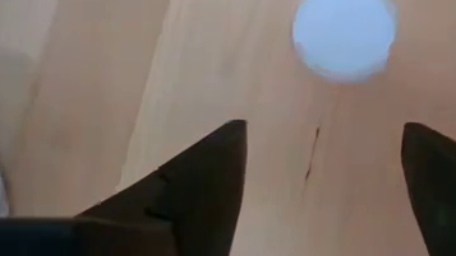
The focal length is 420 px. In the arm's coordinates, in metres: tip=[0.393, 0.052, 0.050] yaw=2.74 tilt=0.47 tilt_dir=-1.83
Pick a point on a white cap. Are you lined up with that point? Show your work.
White cap: pixel (345, 23)
Where the gripper would land: (324, 136)
Error right in the image ≈ 0.005 m
Error up in the image ≈ 0.030 m
Image right, in the arm's axes = (cos(yaw), sin(yaw)) = (cos(2.74), sin(2.74)) = (-0.920, 0.391)
Image up, in the arm's axes = (-sin(yaw), cos(yaw)) = (-0.391, -0.920)
Move = error right · image right + error up · image up = 0.005 · (-0.920, 0.391) + 0.030 · (-0.391, -0.920) = (-0.016, -0.026) m
Goal = tip + move = (0.393, 0.052) + (-0.016, -0.026) = (0.377, 0.026) m
Length of the move = √((-0.016)² + (-0.026)²) = 0.031 m
Lined up (within 0.02 m)? 0.031 ≥ 0.02, so no
